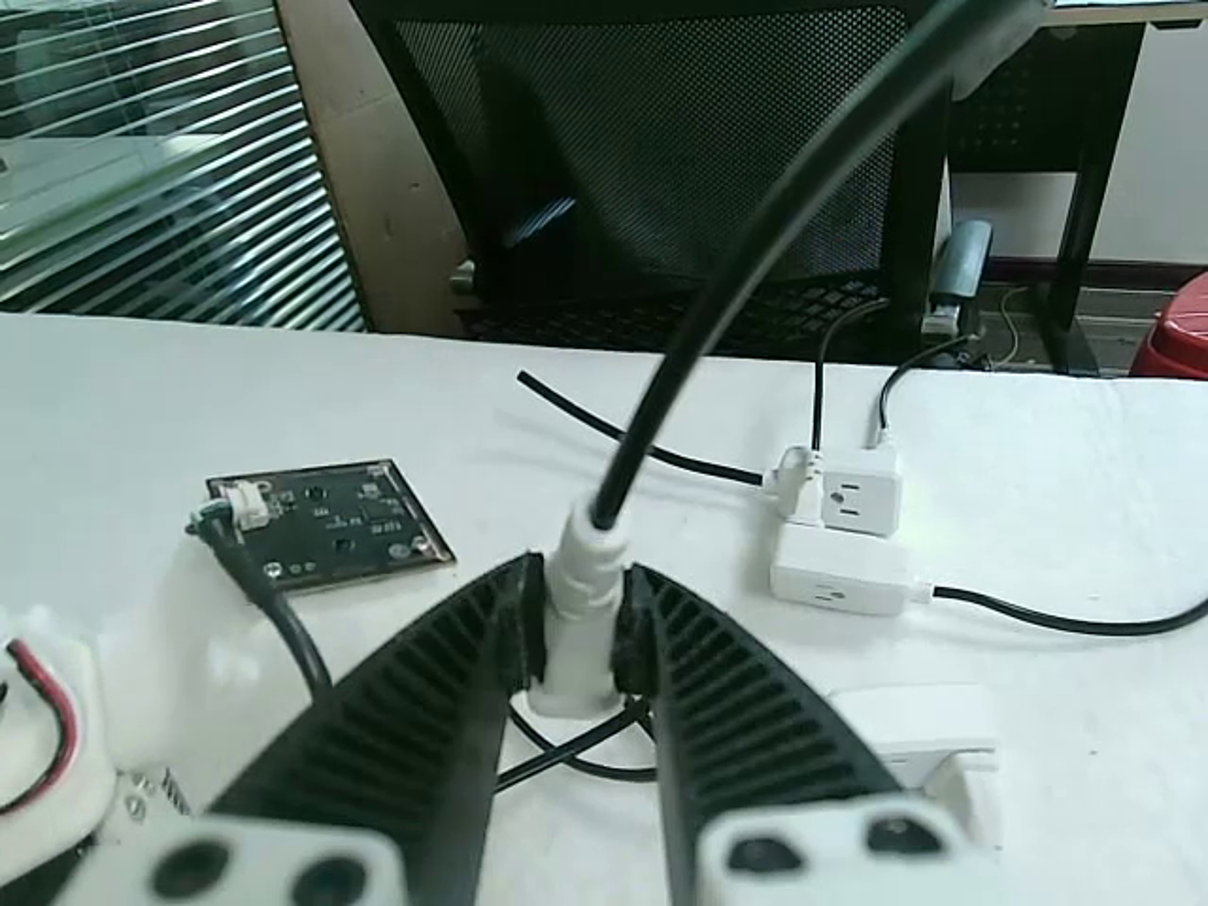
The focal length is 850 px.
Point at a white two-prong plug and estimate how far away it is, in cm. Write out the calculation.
Location: (580, 608)
Endpoints: (545, 603), (617, 607)
Apparent size = sqrt((617 - 545)^2 + (607 - 603)^2) = 72 px
Real size: about 1.1 cm
Depth = focal length * real size / apparent size = 850 * 1.1 / 72 = 13.0 cm
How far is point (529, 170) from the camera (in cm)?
75.1
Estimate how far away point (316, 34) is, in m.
1.100
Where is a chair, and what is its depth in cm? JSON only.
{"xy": [659, 151], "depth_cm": 67.4}
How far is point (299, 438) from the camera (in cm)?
44.6
